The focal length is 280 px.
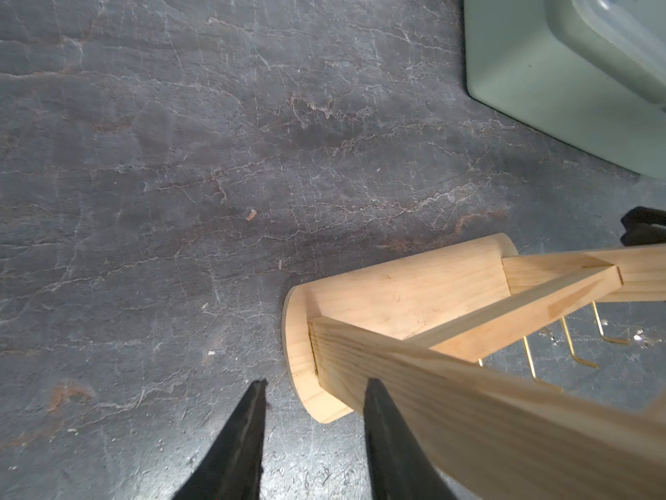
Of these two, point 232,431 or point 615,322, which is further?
point 615,322

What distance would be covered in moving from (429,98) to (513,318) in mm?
221

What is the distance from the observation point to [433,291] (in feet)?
0.810

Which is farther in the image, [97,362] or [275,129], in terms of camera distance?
[275,129]

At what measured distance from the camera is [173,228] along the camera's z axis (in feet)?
0.574

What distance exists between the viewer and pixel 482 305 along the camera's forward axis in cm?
26.9

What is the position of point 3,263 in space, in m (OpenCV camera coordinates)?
(-0.177, 0.007, 0.137)

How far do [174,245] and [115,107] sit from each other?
0.092 m

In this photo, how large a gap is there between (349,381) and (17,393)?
173 mm

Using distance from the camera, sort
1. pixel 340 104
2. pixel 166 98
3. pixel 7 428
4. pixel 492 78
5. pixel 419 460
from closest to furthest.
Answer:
pixel 419 460 < pixel 7 428 < pixel 166 98 < pixel 340 104 < pixel 492 78

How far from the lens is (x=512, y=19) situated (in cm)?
26.1

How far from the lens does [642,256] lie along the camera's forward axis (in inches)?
8.34

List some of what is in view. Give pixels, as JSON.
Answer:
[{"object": "thin sparkling necklace chain", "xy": [639, 336]}]

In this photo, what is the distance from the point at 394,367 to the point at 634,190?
1.814ft

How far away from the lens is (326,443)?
0.654 ft

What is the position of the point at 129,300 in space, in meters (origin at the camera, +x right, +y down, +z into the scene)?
(-0.123, 0.028, 0.160)

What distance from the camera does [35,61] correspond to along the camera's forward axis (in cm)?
15.4

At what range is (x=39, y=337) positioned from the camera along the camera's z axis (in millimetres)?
140
